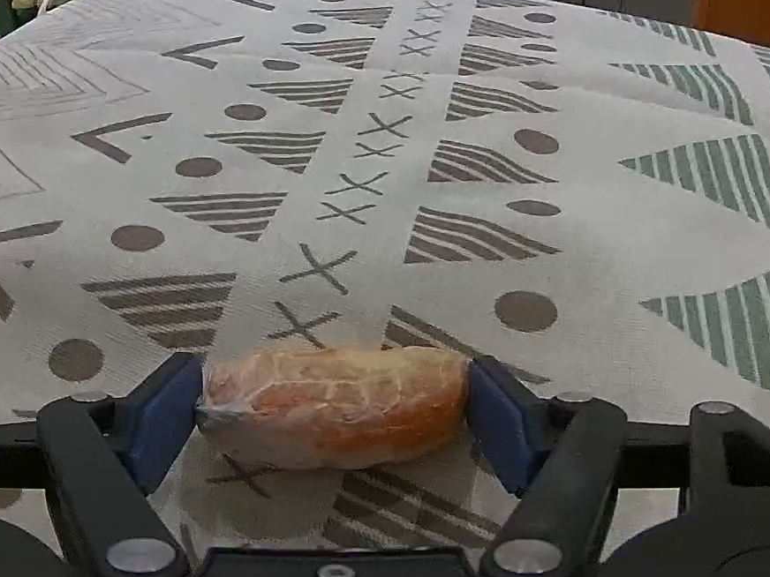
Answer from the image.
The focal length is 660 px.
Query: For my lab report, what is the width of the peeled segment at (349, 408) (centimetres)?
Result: I'd estimate 2.4 centimetres.
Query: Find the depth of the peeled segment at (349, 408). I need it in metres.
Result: Around 0.123 metres.
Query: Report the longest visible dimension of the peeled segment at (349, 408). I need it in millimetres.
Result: Around 53 millimetres long.
